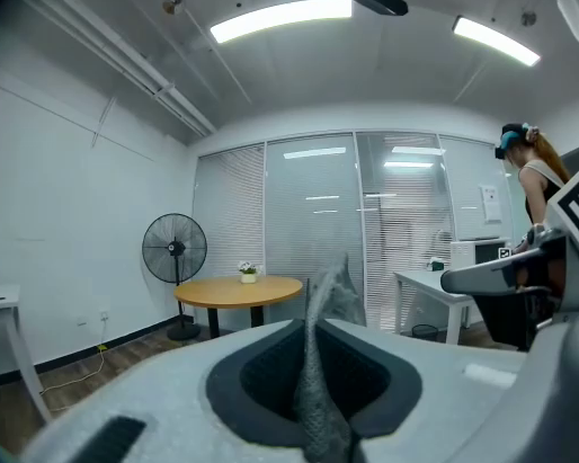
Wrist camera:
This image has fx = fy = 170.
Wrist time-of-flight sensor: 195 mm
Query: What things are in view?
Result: In view are a standing fan, a round wooden table with a potted plant, window blinds, a white desk, ceiling lights and a person wearing a headset.
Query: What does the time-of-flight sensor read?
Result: The time-of-flight sensor reads 195 mm.
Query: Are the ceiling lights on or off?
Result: The ceiling lights are on.
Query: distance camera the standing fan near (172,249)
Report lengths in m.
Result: about 1.77 m
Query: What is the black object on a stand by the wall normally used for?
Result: It is a fan, normally used to move air and cool a room.
